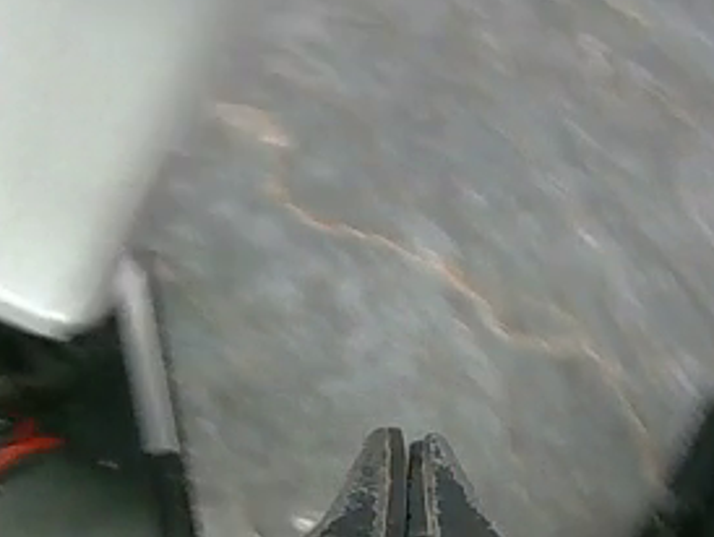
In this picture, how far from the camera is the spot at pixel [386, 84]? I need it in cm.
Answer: 47.8 cm
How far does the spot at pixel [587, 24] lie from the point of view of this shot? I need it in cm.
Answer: 50.4 cm
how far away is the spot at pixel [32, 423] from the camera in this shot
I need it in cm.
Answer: 38.3 cm
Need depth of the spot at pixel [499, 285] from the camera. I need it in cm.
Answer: 43.5 cm
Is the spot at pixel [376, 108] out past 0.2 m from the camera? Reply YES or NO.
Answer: YES
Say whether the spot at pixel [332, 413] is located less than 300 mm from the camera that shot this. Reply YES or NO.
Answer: NO
